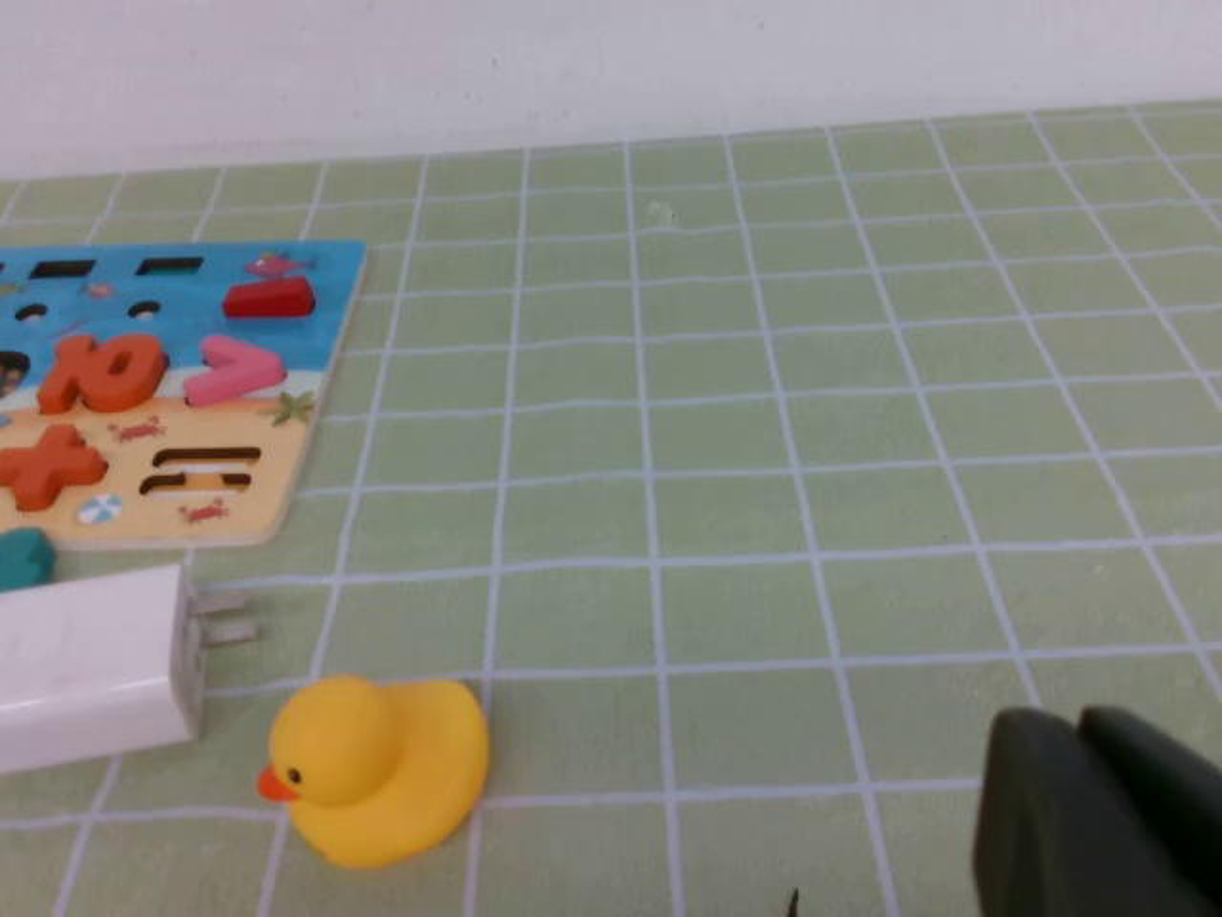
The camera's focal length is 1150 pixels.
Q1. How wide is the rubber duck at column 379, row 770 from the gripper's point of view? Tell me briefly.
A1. That'd be about 4.6 cm.

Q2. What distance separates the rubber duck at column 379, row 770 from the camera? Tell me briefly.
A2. Around 24.3 cm.

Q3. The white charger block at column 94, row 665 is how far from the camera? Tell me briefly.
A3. The depth is 26.6 cm.

